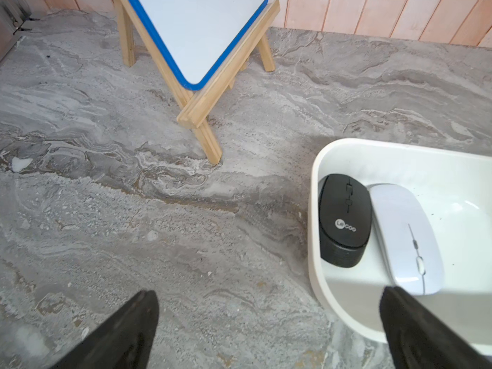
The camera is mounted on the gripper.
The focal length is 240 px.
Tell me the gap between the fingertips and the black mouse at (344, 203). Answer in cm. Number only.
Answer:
17.1
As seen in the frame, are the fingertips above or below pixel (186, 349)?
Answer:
above
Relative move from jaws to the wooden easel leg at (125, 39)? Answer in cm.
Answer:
left 19.3, up 8.1, forward 29.2
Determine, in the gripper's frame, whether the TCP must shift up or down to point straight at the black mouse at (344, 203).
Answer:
down
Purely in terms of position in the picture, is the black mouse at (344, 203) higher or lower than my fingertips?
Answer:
higher
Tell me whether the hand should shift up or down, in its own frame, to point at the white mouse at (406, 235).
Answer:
down
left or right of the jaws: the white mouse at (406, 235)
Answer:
right
